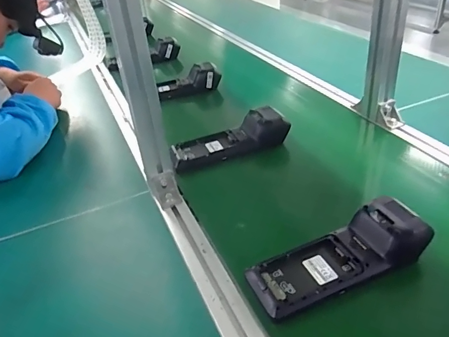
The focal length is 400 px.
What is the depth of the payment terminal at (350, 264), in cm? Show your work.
Endpoints: (261, 303), (419, 216)
True size ~ 21.9 cm
Size in the image = sqrt((419 - 261)**2 + (303 - 216)**2) = 180 px
Depth = focal length * true size / size in the image = 400 * 21.9 / 180 = 48.7 cm
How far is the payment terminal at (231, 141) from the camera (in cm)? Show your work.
Endpoints: (171, 155), (289, 122)
True size ~ 23.0 cm
Size in the image = sqrt((289 - 171)**2 + (155 - 122)**2) = 123 px
Depth = focal length * true size / size in the image = 400 * 23.0 / 123 = 74.8 cm
